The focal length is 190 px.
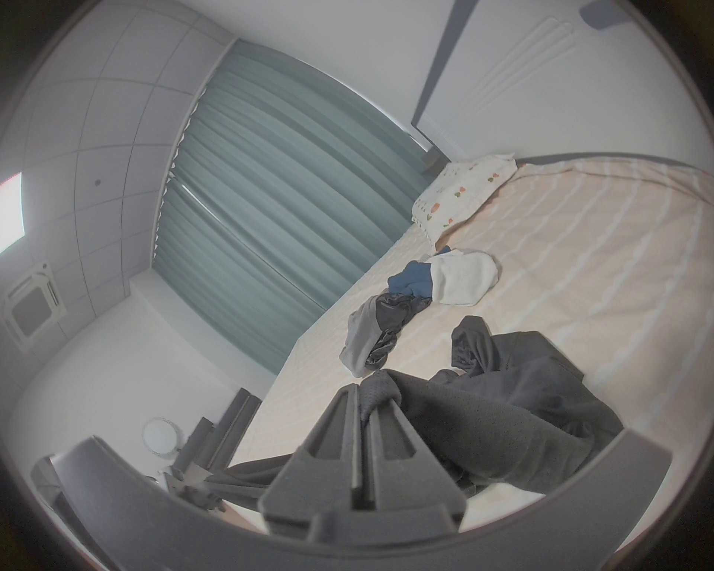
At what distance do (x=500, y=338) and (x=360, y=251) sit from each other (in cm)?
149.7

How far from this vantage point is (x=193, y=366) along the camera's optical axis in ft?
7.165

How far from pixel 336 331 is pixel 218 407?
102.68 inches

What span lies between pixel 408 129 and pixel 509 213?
3.832 feet

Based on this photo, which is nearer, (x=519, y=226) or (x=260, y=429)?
(x=519, y=226)

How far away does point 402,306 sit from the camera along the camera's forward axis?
51.2cm

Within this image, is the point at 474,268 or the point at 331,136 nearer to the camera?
the point at 474,268

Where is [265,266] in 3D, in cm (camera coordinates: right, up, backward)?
(-93.7, 19.4, -187.4)

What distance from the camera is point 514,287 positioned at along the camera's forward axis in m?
0.291

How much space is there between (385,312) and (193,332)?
2.991m

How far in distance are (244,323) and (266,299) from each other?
2.074ft

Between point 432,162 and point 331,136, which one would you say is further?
point 331,136

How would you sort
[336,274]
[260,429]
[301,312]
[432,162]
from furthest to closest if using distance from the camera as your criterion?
[301,312] > [336,274] > [432,162] > [260,429]

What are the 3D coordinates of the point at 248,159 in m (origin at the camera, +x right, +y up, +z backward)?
(-0.975, 1.142, -1.408)

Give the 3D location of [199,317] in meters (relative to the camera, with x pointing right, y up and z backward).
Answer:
(-2.373, -0.481, -2.404)

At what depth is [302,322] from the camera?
2134mm

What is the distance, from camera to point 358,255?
170.8 centimetres

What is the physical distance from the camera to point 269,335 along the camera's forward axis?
2314mm

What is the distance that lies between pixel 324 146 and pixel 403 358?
5.274ft

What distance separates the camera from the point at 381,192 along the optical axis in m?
1.448

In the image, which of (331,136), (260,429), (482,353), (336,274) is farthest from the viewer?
(336,274)

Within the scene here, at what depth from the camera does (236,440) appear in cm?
173.1

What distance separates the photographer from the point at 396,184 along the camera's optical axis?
4.614 ft
